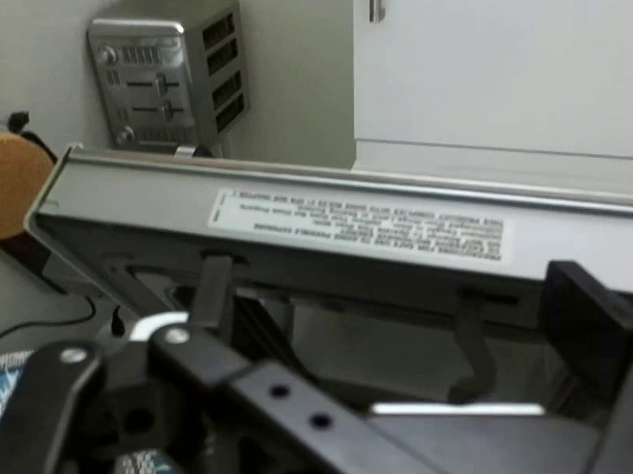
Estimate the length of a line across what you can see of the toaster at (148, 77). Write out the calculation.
Physical size ≈ 29.8 cm
Edges: (96, 82), (247, 68)
Size in pixels = √((247 − 96)² + (82 − 68)²) = 152 px
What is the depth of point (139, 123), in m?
1.033
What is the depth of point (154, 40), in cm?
94.6
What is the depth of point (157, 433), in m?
0.115
